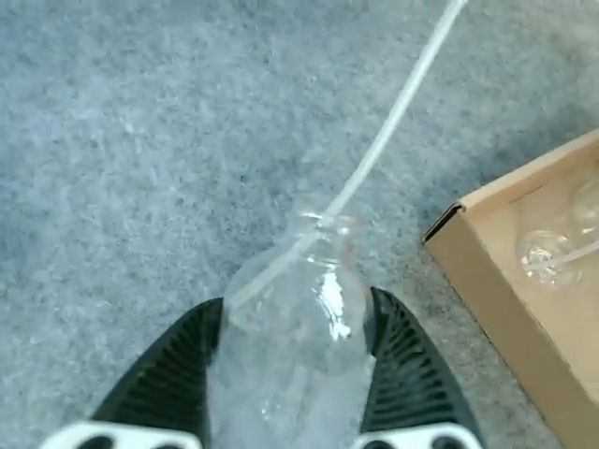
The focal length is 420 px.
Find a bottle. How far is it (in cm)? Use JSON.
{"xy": [294, 351], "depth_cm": 11.8}
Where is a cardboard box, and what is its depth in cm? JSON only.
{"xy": [541, 327], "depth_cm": 17.2}
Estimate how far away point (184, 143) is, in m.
0.226
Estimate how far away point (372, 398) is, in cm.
9.0
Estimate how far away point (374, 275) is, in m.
0.212
